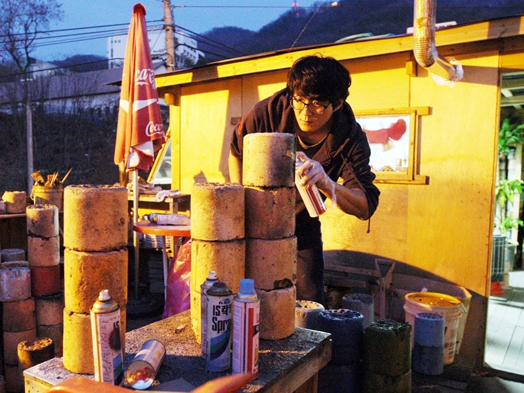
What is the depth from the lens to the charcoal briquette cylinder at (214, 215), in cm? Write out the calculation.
Edge pixels: (217, 183), (217, 240)
Real size across the view ≈ 26.5 cm
Size in pixels = 240 − 183 = 57 px
Focal length ≈ 450 px
Distance from the camera = focal length × real size / size in pixels = 450 × 26.5 / 57 = 209.2 cm
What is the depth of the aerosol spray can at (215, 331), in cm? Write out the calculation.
Edge pixels: (219, 281), (214, 371)
Real size across the view ≈ 37.0 cm
Size in pixels = √((219 − 214)² + (371 − 281)²) = 90 px
Distance from the camera = focal length × real size / size in pixels = 450 × 37.0 / 90 = 185.0 cm
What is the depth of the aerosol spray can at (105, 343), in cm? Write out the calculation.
Edge pixels: (104, 289), (110, 383)
Real size across the view ≈ 34.8 cm
Size in pixels = √((110 − 104)² + (383 − 289)²) = 94 px
Distance from the camera = focal length × real size / size in pixels = 450 × 34.8 / 94 = 166.6 cm
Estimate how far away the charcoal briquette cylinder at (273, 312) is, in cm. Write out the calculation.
Edge pixels: (276, 289), (276, 340)
Real size across the view ≈ 25.1 cm
Size in pixels = 340 − 289 = 51 px
Distance from the camera = focal length × real size / size in pixels = 450 × 25.1 / 51 = 221.5 cm
